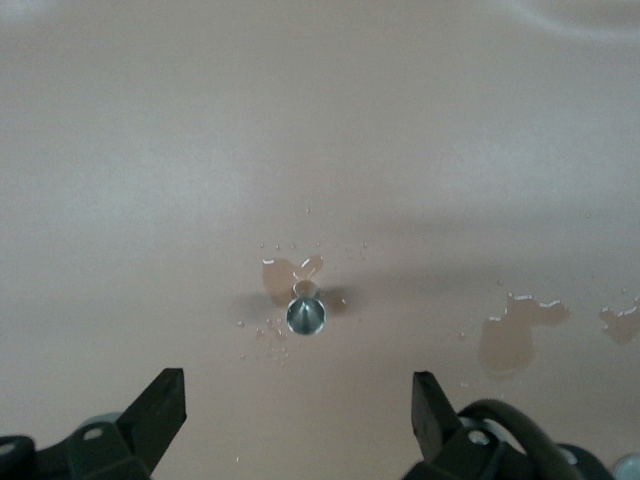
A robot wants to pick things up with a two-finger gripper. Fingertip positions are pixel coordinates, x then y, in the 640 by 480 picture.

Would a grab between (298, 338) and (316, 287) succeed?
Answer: Yes

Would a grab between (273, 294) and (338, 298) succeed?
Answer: No

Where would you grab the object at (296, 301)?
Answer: [[280, 313], [331, 311]]

